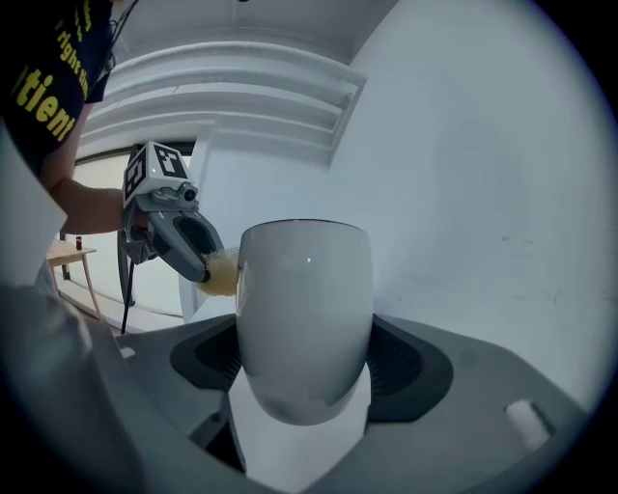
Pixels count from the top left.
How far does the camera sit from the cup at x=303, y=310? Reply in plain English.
From where the picture was taken, the cup at x=303, y=310 is about 51 millimetres away.

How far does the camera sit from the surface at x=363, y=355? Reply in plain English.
From where the picture was taken, the surface at x=363, y=355 is about 61 millimetres away.

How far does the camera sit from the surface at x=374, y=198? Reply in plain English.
From where the picture was taken, the surface at x=374, y=198 is about 579 millimetres away.

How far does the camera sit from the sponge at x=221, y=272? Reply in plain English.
From where the picture was taken, the sponge at x=221, y=272 is about 133 millimetres away.

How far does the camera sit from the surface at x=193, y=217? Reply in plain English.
From where the picture was taken, the surface at x=193, y=217 is about 178 millimetres away.

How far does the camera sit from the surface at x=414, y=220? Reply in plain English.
From where the picture was taken, the surface at x=414, y=220 is about 384 millimetres away.

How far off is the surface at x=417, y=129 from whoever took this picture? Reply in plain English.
The surface at x=417, y=129 has a depth from the camera of 345 millimetres.

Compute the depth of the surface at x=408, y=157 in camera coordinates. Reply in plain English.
The surface at x=408, y=157 sits 397 millimetres from the camera.

